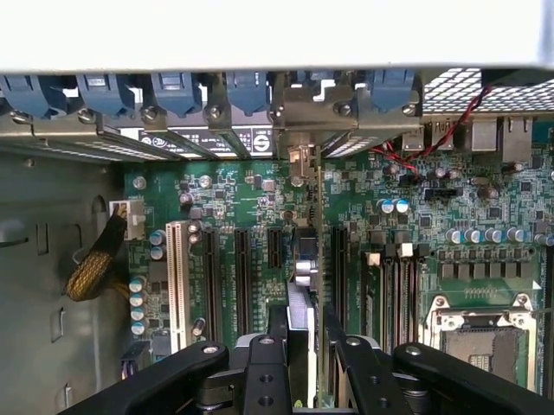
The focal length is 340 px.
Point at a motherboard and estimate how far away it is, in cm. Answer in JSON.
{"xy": [434, 261], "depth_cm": 22.3}
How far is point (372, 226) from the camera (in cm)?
22.0
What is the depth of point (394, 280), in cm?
21.9
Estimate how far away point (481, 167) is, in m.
0.218
